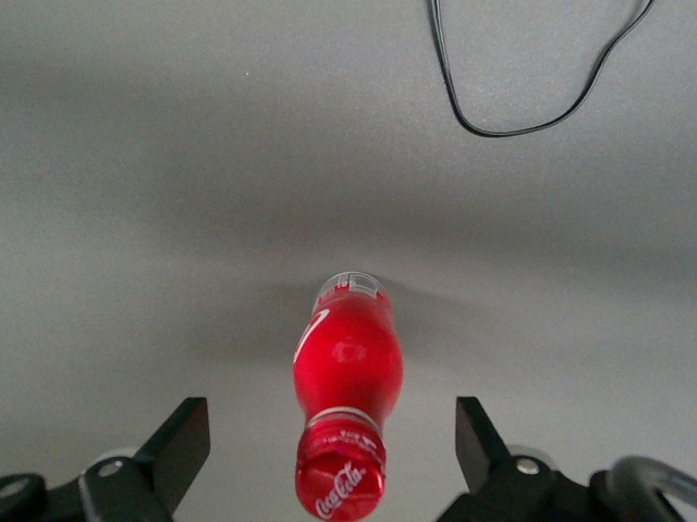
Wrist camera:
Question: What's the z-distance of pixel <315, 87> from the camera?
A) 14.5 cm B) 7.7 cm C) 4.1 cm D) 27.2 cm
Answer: D) 27.2 cm

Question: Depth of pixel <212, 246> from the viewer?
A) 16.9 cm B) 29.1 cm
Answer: B) 29.1 cm

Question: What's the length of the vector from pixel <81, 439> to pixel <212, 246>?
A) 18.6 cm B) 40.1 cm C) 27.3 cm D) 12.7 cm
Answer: A) 18.6 cm

